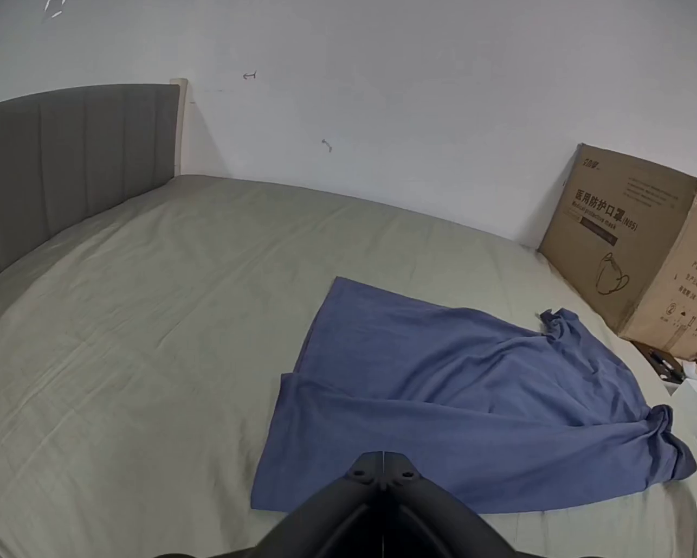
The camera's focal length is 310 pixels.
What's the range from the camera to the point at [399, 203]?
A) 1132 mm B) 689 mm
A)
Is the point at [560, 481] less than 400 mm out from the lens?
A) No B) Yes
B)
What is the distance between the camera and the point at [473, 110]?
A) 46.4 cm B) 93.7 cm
B)
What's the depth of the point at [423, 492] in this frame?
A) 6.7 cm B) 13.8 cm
A)
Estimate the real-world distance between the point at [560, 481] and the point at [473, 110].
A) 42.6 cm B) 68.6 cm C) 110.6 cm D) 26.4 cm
C)
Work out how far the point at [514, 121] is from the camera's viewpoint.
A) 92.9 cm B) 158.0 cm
A)
